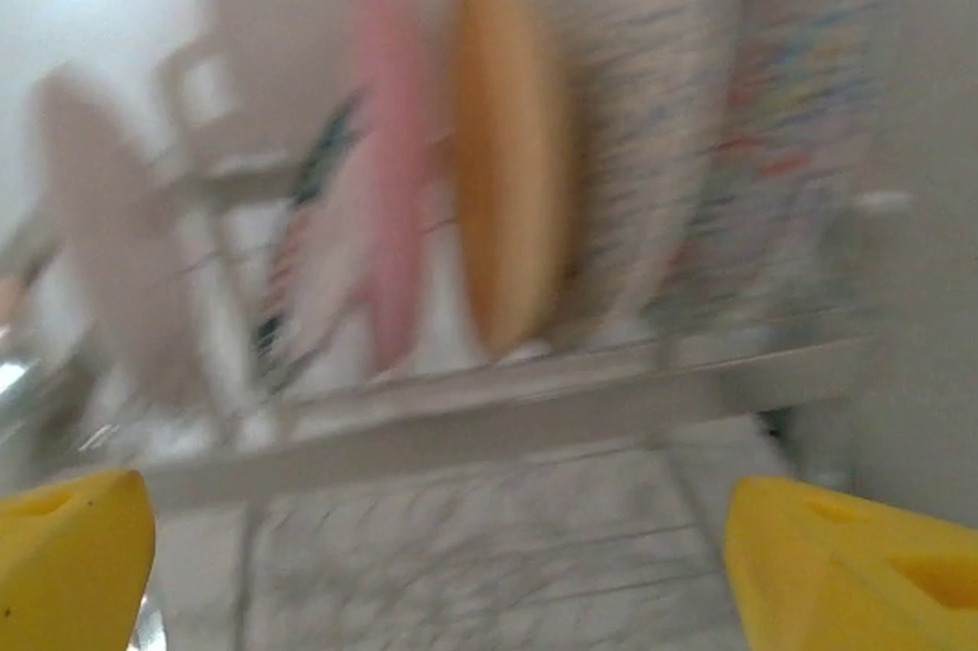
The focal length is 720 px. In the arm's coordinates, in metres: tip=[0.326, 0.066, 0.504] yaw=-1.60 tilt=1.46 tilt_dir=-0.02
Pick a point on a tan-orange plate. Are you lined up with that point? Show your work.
Tan-orange plate: pixel (507, 154)
Going straight down, the gripper lands: below the picture
Gap right in the picture ≈ 0.021 m
Gap up in the picture ≈ 0.182 m
Picture right, in the arm's axes = (cos(yaw), sin(yaw)) = (cos(-1.60), sin(-1.60)) = (-0.029, -1.000)
Picture up, in the arm's axes = (-sin(yaw), cos(yaw)) = (1.000, -0.029)
Move = gap right × picture right + gap up × picture up = 0.021 × (-0.029, -1.000) + 0.182 × (1.000, -0.029) = (0.181, -0.026) m
Target = tip + move = (0.326, 0.066) + (0.181, -0.026) = (0.507, 0.040) m
Length of the move = √(0.181² + (-0.026)²) = 0.183 m
Lined up (within 0.02 m)? 0.183 ≥ 0.02, so no
